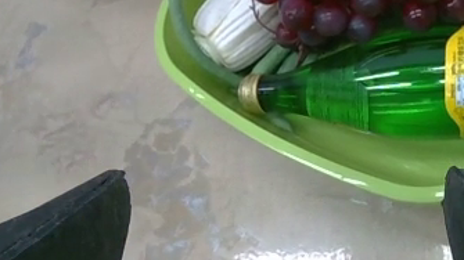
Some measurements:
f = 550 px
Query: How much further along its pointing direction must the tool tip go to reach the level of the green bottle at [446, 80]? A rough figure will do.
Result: About 13 cm
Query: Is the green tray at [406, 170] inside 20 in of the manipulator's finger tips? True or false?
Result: True
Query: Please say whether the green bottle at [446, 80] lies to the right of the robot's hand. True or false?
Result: True
